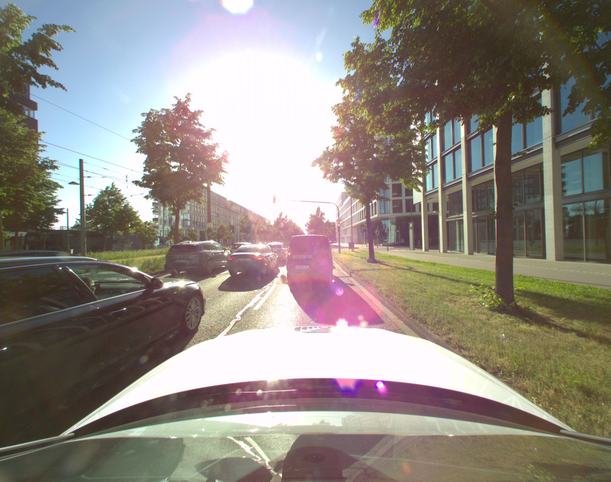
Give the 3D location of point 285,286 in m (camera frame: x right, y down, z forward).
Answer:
(-0.82, 1.57, 7.70)

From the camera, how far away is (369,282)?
760 centimetres

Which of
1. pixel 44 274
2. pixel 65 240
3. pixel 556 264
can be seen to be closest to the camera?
pixel 44 274

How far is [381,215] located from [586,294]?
45342mm

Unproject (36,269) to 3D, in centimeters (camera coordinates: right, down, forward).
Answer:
(-235, 26, 197)

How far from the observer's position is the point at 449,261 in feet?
51.9

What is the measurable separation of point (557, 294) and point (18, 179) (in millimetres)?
26995

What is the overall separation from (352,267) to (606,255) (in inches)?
638

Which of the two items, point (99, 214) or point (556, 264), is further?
point (99, 214)

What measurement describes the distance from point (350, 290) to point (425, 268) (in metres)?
5.65

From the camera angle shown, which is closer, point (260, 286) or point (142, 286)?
point (142, 286)

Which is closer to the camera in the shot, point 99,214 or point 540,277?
point 540,277

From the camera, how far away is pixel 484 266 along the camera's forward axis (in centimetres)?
1249

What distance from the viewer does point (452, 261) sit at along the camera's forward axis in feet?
53.0

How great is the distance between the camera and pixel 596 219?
13.3m

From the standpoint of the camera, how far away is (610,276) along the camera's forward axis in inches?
323

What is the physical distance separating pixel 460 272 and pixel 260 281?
8.31 metres

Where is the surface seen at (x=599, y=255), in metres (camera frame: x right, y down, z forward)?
(20.91, 1.13, 16.50)

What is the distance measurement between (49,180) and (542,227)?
3452 cm

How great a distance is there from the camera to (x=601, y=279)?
787cm

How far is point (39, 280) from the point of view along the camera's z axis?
1870 mm

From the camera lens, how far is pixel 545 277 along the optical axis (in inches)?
339

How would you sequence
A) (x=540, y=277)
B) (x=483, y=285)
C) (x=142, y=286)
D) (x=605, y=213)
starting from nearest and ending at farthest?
(x=142, y=286), (x=483, y=285), (x=540, y=277), (x=605, y=213)
